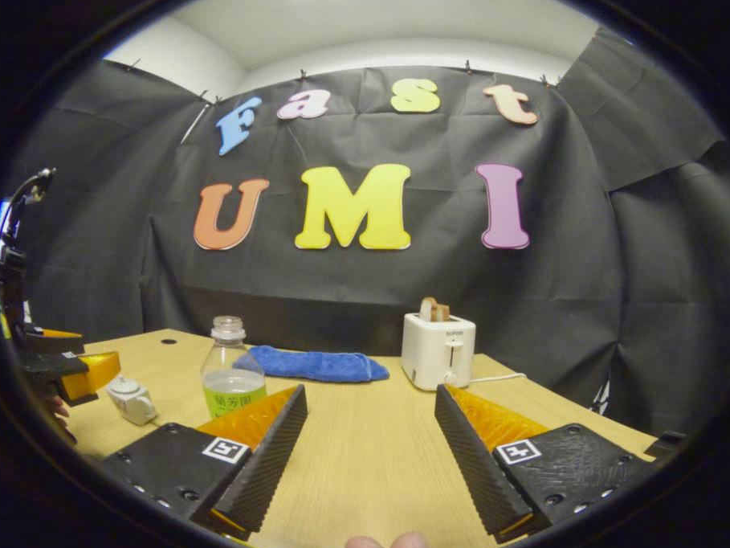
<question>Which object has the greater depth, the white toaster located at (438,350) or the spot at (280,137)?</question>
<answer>spot at (280,137)</answer>
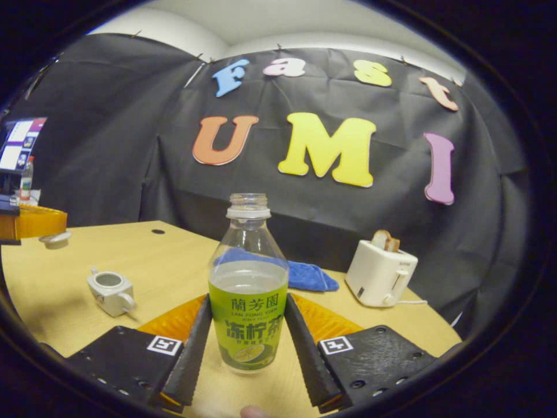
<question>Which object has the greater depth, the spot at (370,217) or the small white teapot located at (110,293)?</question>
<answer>spot at (370,217)</answer>
